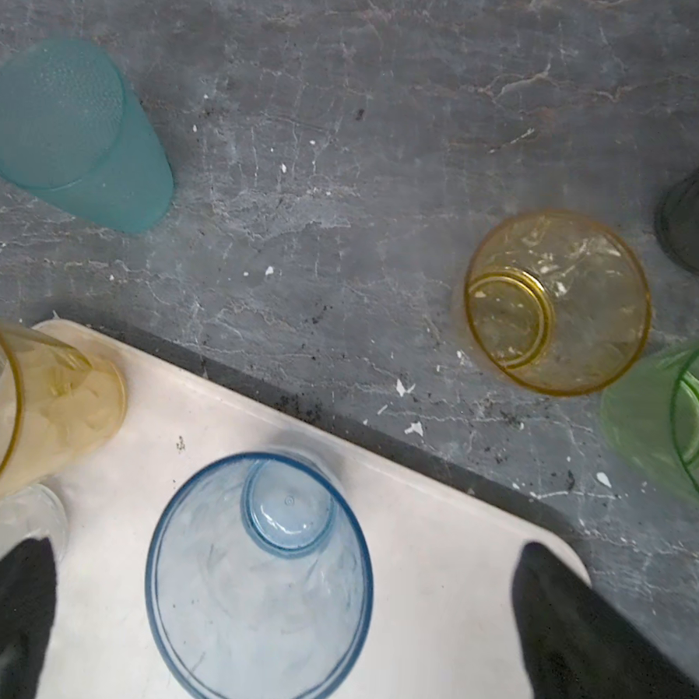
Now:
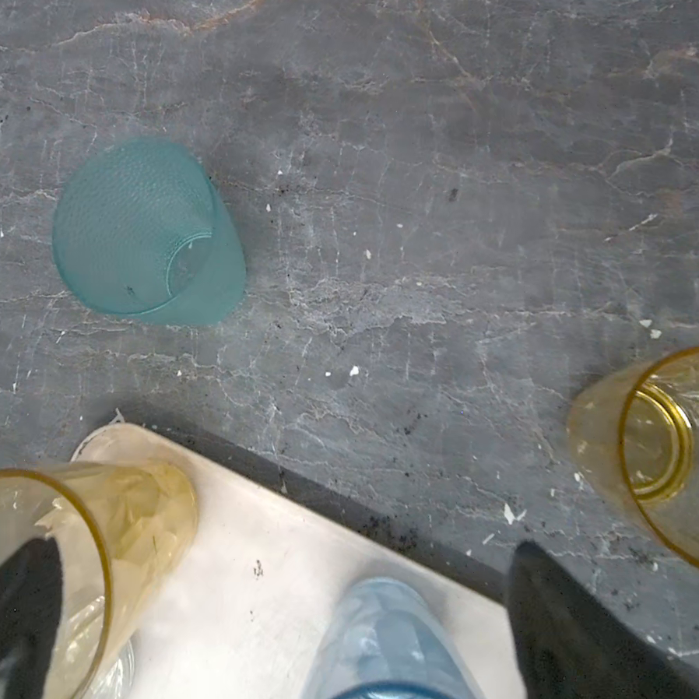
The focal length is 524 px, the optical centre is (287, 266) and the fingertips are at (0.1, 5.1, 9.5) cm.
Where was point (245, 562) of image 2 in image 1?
[169, 439]
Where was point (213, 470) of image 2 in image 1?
[141, 359]
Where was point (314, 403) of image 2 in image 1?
[233, 300]
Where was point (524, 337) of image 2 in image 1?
[418, 237]
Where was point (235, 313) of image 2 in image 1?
[162, 222]
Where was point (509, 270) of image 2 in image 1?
[406, 179]
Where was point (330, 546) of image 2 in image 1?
[244, 421]
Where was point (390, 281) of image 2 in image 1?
[302, 191]
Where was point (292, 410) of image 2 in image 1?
[213, 306]
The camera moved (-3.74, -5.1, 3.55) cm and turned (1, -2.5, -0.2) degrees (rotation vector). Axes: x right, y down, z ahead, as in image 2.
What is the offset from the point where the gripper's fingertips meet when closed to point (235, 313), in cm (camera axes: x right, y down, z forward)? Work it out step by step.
Match in image 1: (162, 222)
Lens distortion: small, but non-square pixels can throw off triangulation
Estimated depth ≈ 34.0 cm
Right of the camera ≈ -3.4 cm
Down from the camera ≈ 2.8 cm
Offset = (right, down, depth) − fingertips = (-3.4, 2.8, 34.0) − (0.1, 5.1, 9.5) = (-3.5, -2.3, 24.5) cm
Between the fingers? no
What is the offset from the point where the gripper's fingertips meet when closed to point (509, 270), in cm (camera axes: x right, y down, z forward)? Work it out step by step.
Match in image 1: (406, 179)
Lens distortion: small, but non-square pixels can throw off triangulation
Estimated depth ≈ 31.8 cm
Right of the camera = (x − centre x) × depth / focal length = (509 − 287) × 31.8 / 524 = 13.5 cm
Down from the camera = (y − centre y) × depth / focal length = (270 − 266) × 31.8 / 524 = 0.2 cm
Offset = (right, down, depth) − fingertips = (13.5, 0.2, 31.8) − (0.1, 5.1, 9.5) = (13.4, -4.9, 22.3) cm
Between the fingers? no
